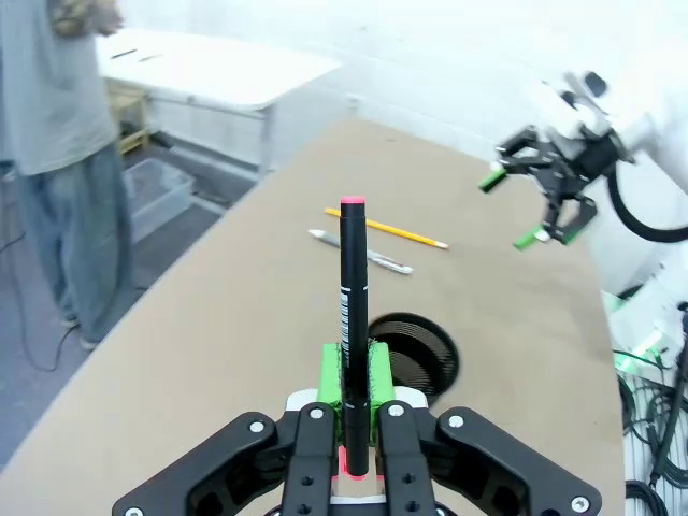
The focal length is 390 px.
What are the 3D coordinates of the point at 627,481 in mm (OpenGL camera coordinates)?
(454, -348, -433)

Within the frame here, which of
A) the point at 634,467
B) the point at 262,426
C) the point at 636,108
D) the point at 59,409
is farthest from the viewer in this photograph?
the point at 634,467

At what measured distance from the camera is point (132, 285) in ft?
4.076

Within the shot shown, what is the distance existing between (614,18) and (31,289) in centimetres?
267.2

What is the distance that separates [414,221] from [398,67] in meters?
1.237

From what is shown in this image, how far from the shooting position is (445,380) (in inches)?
11.39

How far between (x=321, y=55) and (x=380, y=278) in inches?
59.15

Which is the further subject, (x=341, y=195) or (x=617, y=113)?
(x=341, y=195)

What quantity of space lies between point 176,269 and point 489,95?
1.487 meters

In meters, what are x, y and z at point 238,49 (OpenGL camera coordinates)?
(-0.360, 0.730, -1.163)

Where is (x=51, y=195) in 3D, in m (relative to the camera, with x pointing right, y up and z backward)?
(-0.765, 0.179, -0.807)

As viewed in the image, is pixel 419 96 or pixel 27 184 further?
pixel 419 96

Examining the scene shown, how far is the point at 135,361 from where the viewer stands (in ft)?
1.096

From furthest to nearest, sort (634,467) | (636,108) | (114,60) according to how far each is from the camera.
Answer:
(114,60) → (634,467) → (636,108)

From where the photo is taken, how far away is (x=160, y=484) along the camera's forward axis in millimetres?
72

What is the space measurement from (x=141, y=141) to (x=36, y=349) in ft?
4.973

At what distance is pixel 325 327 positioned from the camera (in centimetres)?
41.1

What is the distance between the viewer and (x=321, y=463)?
0.083m

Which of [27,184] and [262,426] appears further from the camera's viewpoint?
[27,184]

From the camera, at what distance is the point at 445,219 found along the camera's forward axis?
1.981ft

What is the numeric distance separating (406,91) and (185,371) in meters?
1.573

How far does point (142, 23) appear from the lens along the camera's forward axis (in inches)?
69.69

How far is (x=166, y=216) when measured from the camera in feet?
5.703
